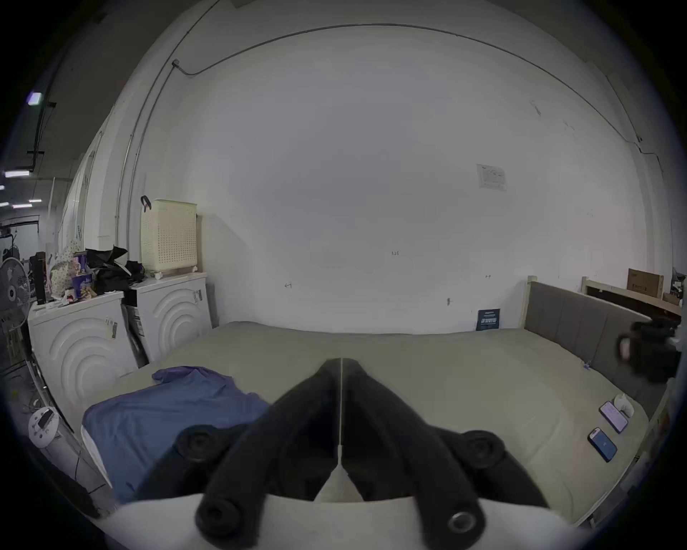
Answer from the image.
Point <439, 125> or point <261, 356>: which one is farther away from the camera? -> point <439, 125>
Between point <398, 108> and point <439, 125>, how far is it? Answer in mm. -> 288
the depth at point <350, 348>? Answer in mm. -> 955
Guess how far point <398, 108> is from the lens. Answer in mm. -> 994
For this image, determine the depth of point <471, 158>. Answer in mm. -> 978
